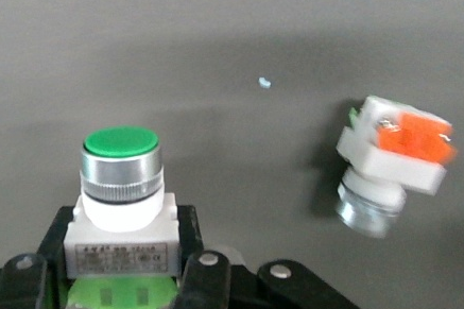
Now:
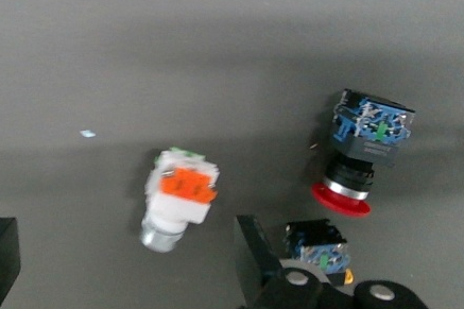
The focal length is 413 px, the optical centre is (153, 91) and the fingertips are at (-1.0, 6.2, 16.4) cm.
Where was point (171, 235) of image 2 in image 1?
[385, 210]
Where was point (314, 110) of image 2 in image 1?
out of view
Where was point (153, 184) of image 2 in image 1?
[358, 141]
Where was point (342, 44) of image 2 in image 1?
out of view
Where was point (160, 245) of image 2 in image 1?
[369, 225]
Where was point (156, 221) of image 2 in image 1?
[364, 191]
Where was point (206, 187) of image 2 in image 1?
[437, 140]
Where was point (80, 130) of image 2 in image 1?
[257, 77]
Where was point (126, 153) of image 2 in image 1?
[310, 106]
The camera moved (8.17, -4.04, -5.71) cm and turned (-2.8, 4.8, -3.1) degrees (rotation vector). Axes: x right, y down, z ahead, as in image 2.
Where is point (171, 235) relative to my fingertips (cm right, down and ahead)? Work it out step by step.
Same point in image 1: (385, 210)
Lens distortion: small
Without the rotation = (385, 210) rotated by (2.8, -4.8, 3.1) degrees = (333, 195)
Shift in x = 333 - 171 = 162 px
Pixels from centre = 333 - 153 = 180 px
Depth = (focal length * move right - pixels from centre * move ahead) / shift = (413 * 8.17 - 180 * (-5.71)) / 162 = (3374.21 - (-1027.8)) / 162 = 4402.01 / 162 = 27.2 cm
Right of the camera = (x - centre x) * depth / focal length = (171 - 153) * 27.2 / 413 = 1.2 cm
Down from the camera = (y - centre y) * depth / focal length = (235 - 91) * 27.2 / 413 = 9.5 cm
From the fingertips = (right, down, depth) - fingertips = (1.2, 9.5, 27.2) - (-1.0, 6.2, 16.4) = (2.2, 3.3, 10.8) cm
Is that point where the fingertips would close? no
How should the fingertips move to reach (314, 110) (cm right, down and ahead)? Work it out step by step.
Same point in image 1: out of view, so can't triangulate
Depth ≈ 27.8 cm
Right of the camera = (x - centre x) * depth / focal length = (314 - 153) * 27.8 / 413 = 10.8 cm
Down from the camera = (y - centre y) * depth / focal length = (110 - 91) * 27.8 / 413 = 1.3 cm
From the fingertips = (right, down, depth) - fingertips = (10.8, 1.3, 27.8) - (-1.0, 6.2, 16.4) = (11.8, -4.9, 11.4) cm
Is that point where the fingertips would close? no
